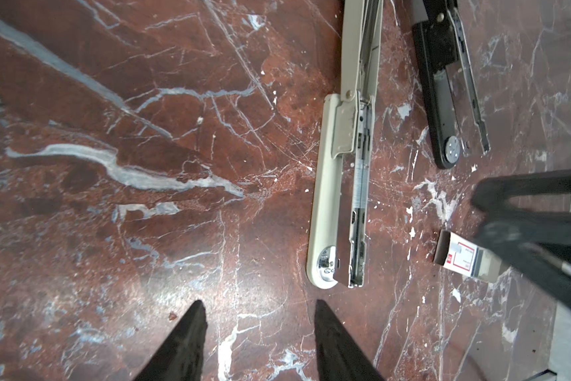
If the image were flipped so that up becomes down, which side of the stapler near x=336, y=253 would the marble be on, left or right?

left

Pick the item nearer the photo's left edge: the stapler or the marble?

the marble

